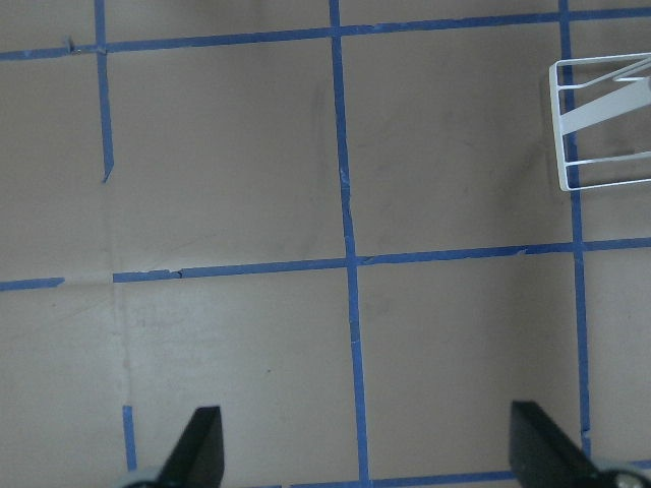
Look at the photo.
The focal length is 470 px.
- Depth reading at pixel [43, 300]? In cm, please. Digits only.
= 49.7
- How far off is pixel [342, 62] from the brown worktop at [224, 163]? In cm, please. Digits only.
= 16.0
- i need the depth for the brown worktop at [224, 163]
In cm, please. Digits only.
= 49.1
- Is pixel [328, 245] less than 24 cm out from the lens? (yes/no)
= no
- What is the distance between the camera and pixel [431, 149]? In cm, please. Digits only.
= 49.0
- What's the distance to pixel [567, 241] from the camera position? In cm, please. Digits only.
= 49.3
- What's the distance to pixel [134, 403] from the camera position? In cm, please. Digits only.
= 50.1
